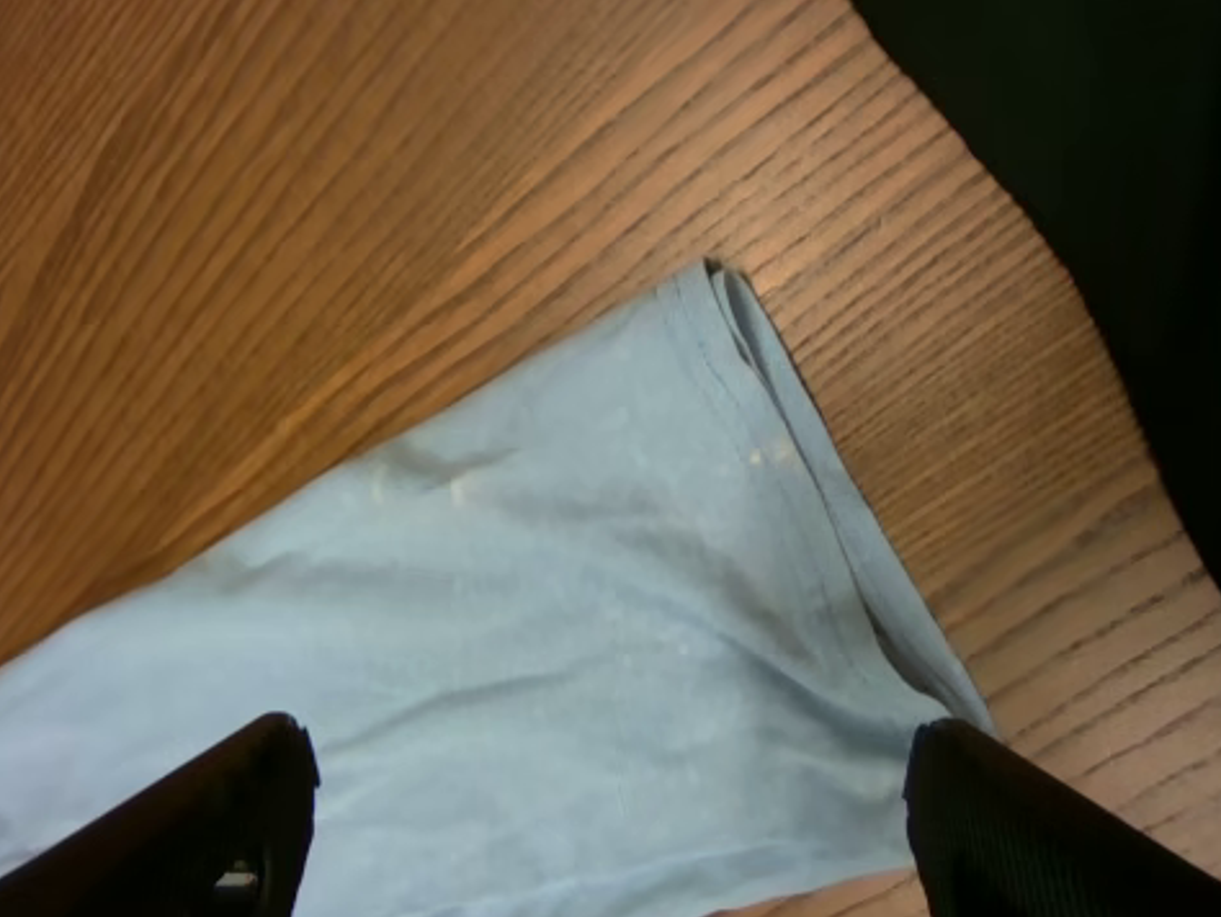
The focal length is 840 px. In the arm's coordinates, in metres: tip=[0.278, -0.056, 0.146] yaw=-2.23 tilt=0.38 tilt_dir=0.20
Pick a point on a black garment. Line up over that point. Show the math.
Black garment: pixel (1201, 127)
Spot straight below the gripper: (767, 490)
Error right in the picture ≈ 0.095 m
Error up in the picture ≈ 0.091 m
Picture right, in the arm's axes = (cos(yaw), sin(yaw)) = (cos(-2.23), sin(-2.23)) = (-0.612, -0.790)
Picture up, in the arm's axes = (-sin(yaw), cos(yaw)) = (0.790, -0.612)
Move = error right · picture right + error up · picture up = 0.095 · (-0.612, -0.790) + 0.091 · (0.790, -0.612) = (0.014, -0.131) m
Target = tip + move = (0.278, -0.056) + (0.014, -0.131) = (0.292, -0.187) m
Distance to move = √(0.014² + (-0.131)²) = 0.132 m
Already lined up (within 0.02 m)? 0.132 ≥ 0.02, so no
